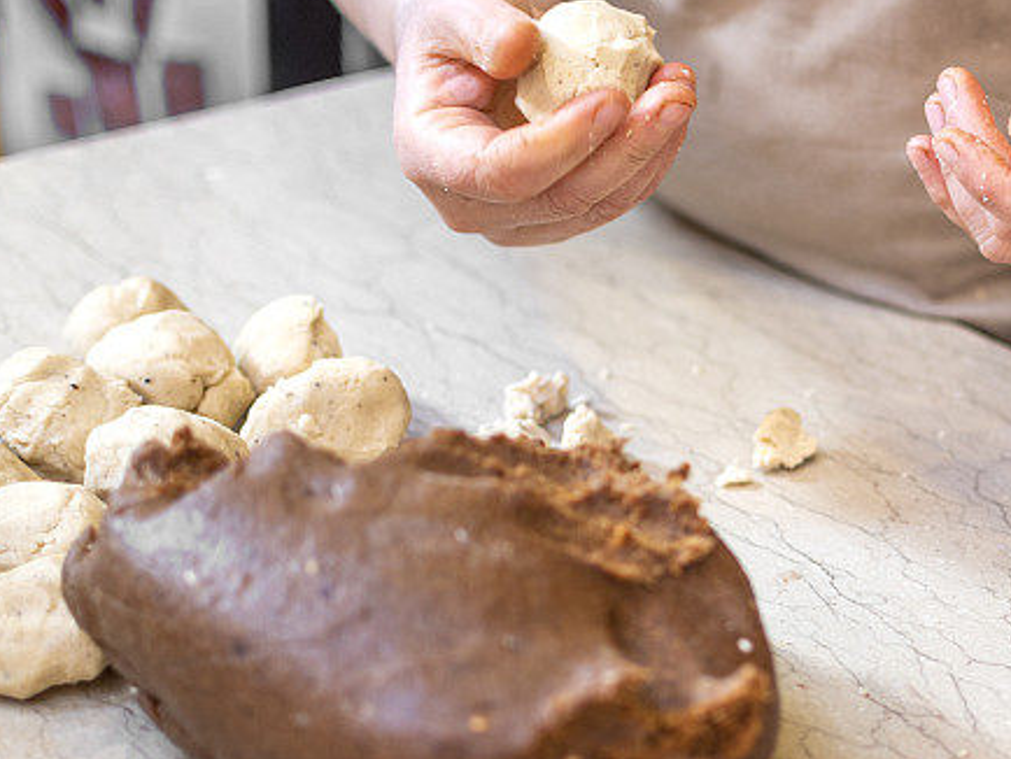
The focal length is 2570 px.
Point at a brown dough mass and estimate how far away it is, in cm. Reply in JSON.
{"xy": [443, 662], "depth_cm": 62.6}
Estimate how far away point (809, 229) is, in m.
0.90
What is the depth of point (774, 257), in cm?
92.0
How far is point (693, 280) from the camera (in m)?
0.92
